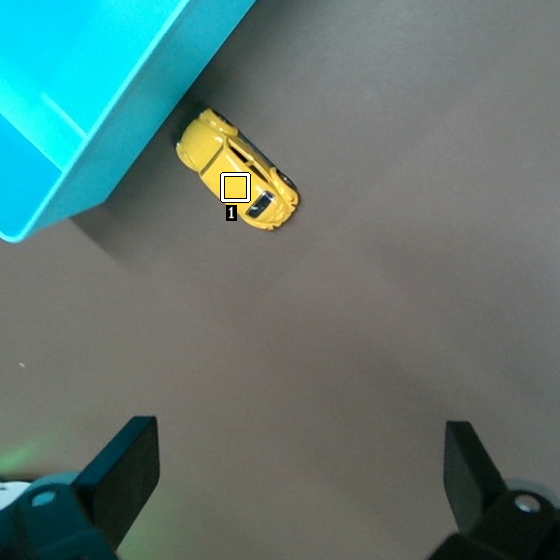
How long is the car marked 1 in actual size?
around 107 mm
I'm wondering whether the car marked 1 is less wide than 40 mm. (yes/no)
no
